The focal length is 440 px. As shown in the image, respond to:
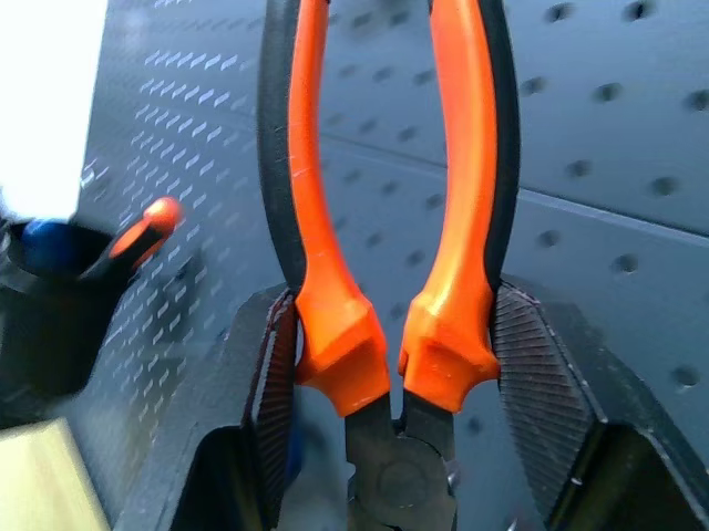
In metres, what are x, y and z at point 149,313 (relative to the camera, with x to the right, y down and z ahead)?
(-0.173, 0.044, 0.380)

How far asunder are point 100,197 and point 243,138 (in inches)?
11.45

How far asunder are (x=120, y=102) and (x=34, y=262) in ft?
0.877

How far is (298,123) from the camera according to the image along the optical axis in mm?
80

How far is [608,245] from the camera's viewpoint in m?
0.145

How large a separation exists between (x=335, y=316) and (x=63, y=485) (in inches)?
20.67

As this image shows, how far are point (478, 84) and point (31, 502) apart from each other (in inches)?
21.85

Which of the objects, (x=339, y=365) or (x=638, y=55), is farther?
(x=638, y=55)

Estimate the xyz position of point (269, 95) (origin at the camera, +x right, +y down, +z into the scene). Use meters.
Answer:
(-0.014, -0.031, 0.080)

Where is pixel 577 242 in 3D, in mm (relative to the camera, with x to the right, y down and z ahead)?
(80, -7, 151)

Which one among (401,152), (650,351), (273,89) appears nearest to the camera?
(273,89)

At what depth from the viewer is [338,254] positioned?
86 millimetres

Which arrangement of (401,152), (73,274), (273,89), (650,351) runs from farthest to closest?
(73,274)
(401,152)
(650,351)
(273,89)

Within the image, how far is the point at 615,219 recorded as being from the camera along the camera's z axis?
0.144m

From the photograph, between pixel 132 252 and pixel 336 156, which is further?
pixel 132 252

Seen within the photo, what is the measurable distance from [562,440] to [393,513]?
0.121 feet

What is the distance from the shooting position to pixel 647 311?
0.138 metres

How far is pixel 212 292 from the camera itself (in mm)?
316

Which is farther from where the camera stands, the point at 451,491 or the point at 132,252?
the point at 132,252

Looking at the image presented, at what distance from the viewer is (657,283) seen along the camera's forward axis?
0.136 metres

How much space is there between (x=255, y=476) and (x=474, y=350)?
46mm

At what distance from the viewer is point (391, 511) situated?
0.084m

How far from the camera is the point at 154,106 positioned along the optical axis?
398mm
